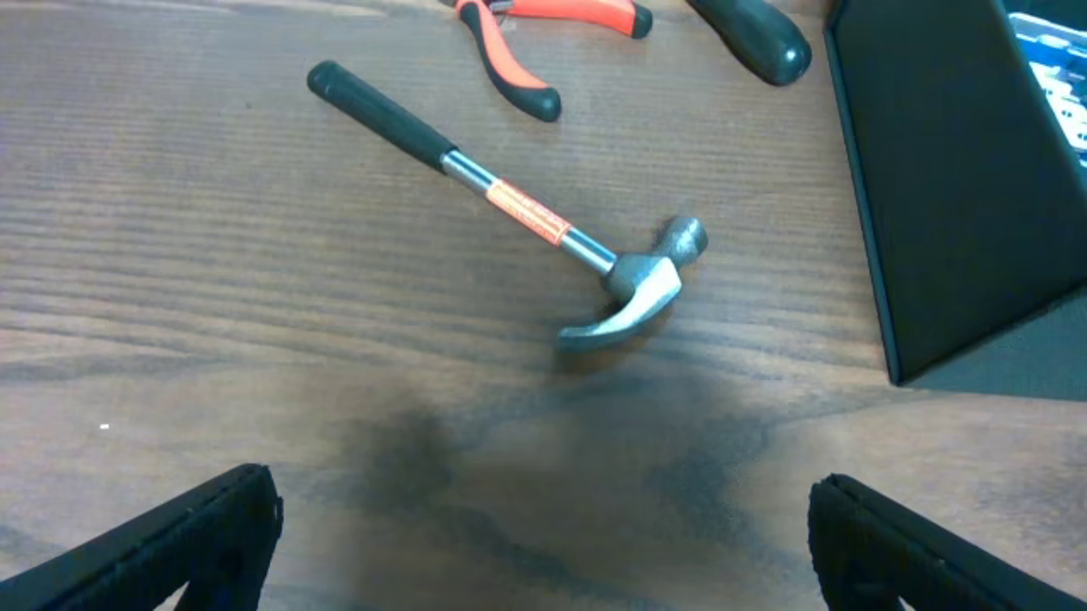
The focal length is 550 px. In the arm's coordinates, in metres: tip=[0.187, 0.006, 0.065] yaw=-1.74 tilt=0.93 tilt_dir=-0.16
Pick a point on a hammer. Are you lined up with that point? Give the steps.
Hammer: at (639, 274)
Going straight down, the gripper lands at: (546, 538)
Offset right in the picture ≈ 0.029 m
Offset up in the picture ≈ 0.080 m
Picture right, in the arm's axes = (cos(yaw), sin(yaw)) = (cos(-1.74), sin(-1.74)) = (-0.168, -0.986)
Picture up, in the arm's axes = (-sin(yaw), cos(yaw)) = (0.986, -0.168)
Move = offset right × picture right + offset up × picture up = 0.029 × (-0.168, -0.986) + 0.080 × (0.986, -0.168) = (0.074, -0.042) m
Goal = tip + move = (0.187, 0.006) + (0.074, -0.042) = (0.261, -0.036) m
Distance to move = √(0.074² + (-0.042)²) = 0.085 m
Lined up (within 0.02 m)? 0.085 ≥ 0.02, so no
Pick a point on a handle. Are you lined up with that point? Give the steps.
Handle: at (337, 85)
Going straight down, the gripper lands at: (546, 538)
Offset right in the picture ≈ -0.092 m
Offset up in the picture ≈ 0.176 m
Picture right, in the arm's axes = (cos(yaw), sin(yaw)) = (cos(-1.74), sin(-1.74)) = (-0.168, -0.986)
Picture up, in the arm's axes = (-sin(yaw), cos(yaw)) = (0.986, -0.168)
Move = offset right × picture right + offset up × picture up = -0.092 × (-0.168, -0.986) + 0.176 × (0.986, -0.168) = (0.189, 0.061) m
Goal = tip + move = (0.187, 0.006) + (0.189, 0.061) = (0.376, 0.067) m
Distance to move = √(0.189² + 0.061²) = 0.199 m
Lined up (within 0.02 m)? 0.199 ≥ 0.02, so no
